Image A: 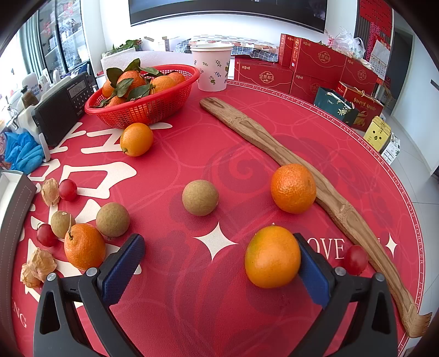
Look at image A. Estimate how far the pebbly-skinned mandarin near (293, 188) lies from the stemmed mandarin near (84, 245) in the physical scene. About 0.142 m
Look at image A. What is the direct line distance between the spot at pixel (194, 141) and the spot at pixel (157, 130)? About 0.054 m
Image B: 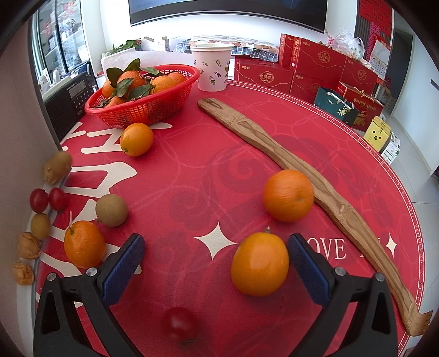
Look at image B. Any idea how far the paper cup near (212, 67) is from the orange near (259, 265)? About 0.265 m
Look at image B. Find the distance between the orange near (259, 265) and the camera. About 0.079 m
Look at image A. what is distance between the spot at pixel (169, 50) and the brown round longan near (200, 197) About 1.728 m
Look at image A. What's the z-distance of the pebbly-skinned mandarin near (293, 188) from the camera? About 0.101 m
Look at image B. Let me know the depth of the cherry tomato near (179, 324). About 0.078 m
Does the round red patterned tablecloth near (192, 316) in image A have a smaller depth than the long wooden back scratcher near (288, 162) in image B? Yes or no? Yes
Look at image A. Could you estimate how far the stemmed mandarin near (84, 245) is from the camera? About 0.081 m
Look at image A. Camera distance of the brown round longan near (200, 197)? About 0.109 m
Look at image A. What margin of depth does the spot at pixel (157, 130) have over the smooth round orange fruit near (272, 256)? About 0.111 m
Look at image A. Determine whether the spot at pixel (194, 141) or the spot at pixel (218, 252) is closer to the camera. The spot at pixel (218, 252)
